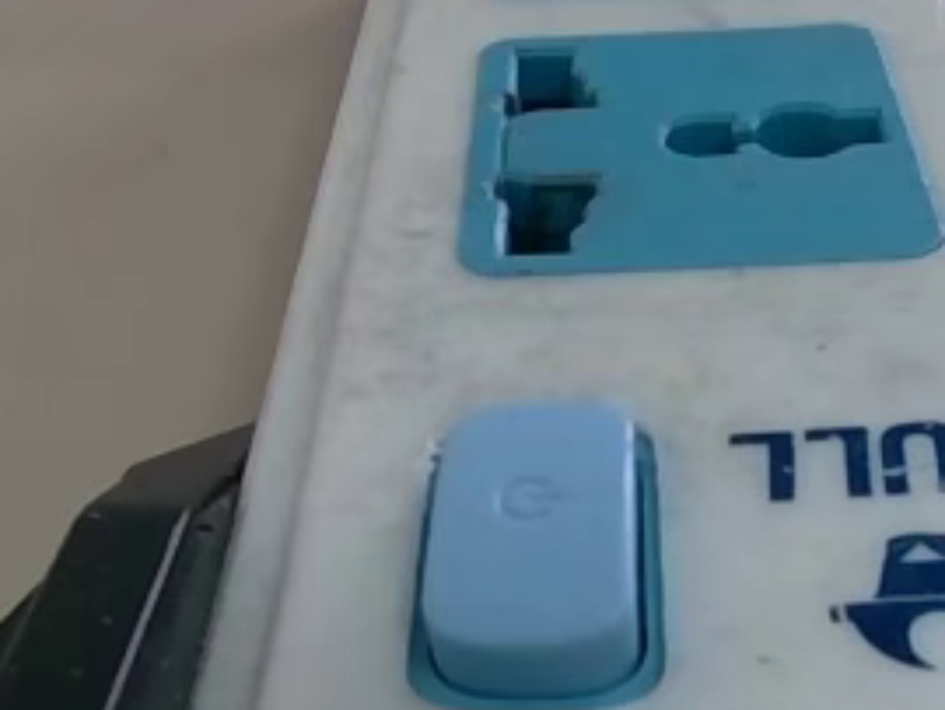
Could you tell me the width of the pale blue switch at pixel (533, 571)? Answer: About 1.1 centimetres
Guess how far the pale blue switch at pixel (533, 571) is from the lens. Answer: About 6.8 centimetres
